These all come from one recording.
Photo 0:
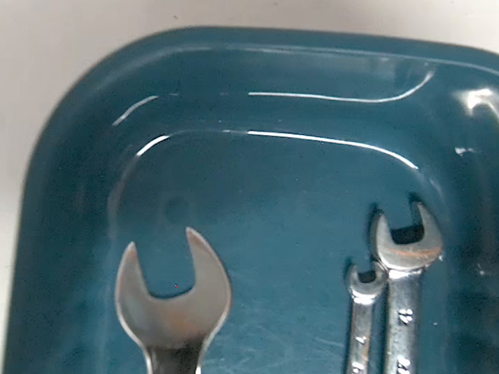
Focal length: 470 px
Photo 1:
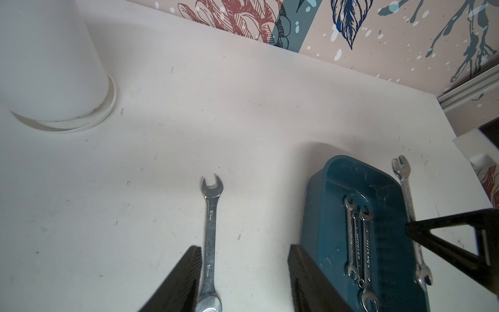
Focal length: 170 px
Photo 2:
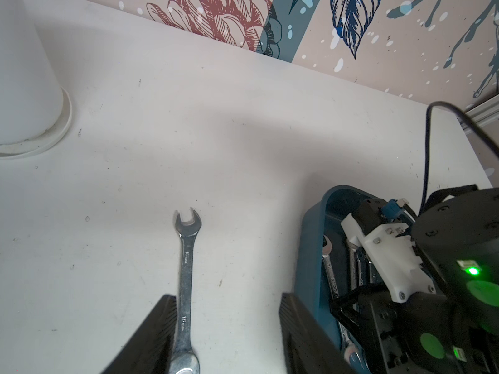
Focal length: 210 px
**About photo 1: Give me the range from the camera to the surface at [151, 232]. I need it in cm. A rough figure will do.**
23 cm.

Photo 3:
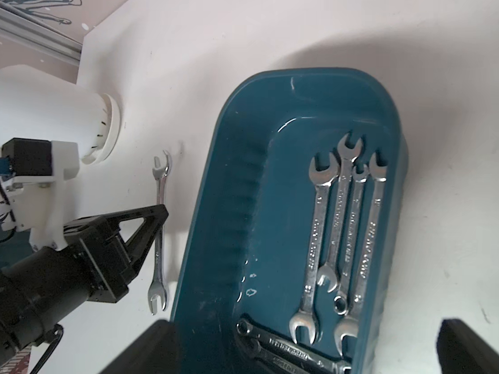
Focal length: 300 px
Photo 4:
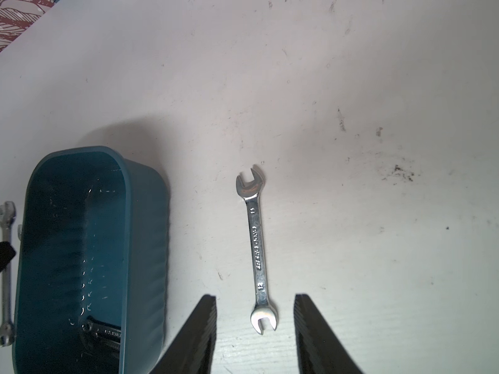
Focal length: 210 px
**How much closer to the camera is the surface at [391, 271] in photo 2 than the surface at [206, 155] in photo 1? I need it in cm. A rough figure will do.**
8 cm.

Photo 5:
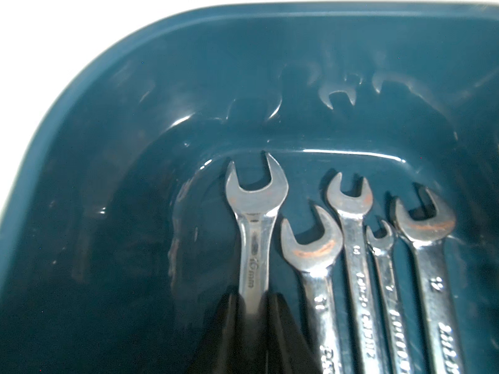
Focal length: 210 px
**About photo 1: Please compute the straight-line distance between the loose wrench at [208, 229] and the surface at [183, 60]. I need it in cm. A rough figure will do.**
30 cm.

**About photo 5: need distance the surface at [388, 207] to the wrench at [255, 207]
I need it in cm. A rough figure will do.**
7 cm.

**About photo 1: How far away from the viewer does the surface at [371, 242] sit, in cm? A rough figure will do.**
30 cm.

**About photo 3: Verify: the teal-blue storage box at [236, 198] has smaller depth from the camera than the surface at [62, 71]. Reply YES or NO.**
YES.

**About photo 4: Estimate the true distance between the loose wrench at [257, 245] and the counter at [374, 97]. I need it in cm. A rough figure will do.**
17 cm.

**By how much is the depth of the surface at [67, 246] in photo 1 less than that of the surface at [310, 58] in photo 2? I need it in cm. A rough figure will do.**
28 cm.

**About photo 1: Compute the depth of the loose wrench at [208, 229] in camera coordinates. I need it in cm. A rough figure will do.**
24 cm.

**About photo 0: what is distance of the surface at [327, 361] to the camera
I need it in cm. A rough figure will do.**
19 cm.

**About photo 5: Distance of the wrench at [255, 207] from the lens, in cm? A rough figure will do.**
10 cm.

